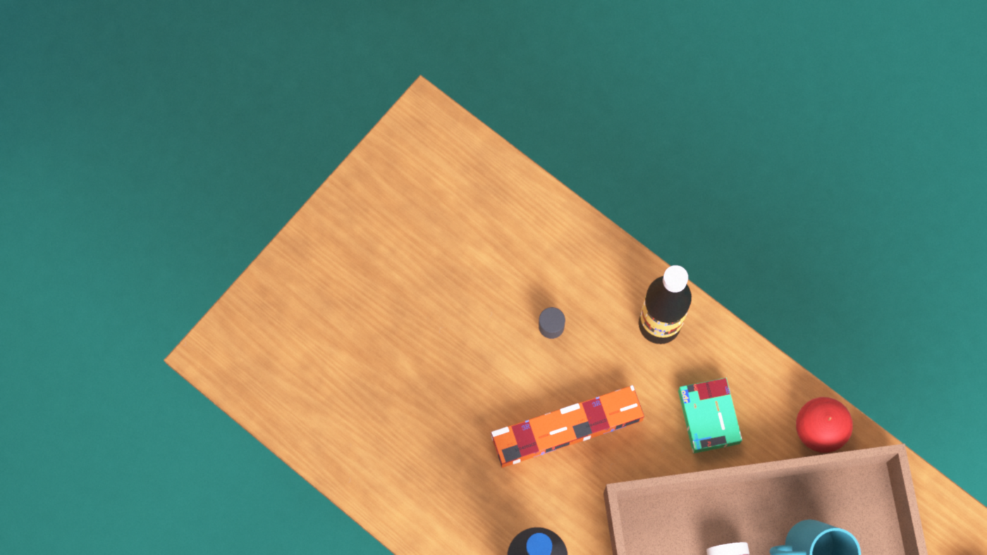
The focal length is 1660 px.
1. Estimate the distance between the camera and pixel column 916, row 518.
2.18m
2. Estimate the distance between the camera and the cylinder @ column 551, row 322.
2.30m
3. Estimate the distance between the camera and the box @ column 709, row 415.
2.27m
4. Estimate the distance between the camera and the bottle @ column 665, row 306.
2.17m
5. Estimate the distance between the camera and pixel column 875, row 485.
2.26m
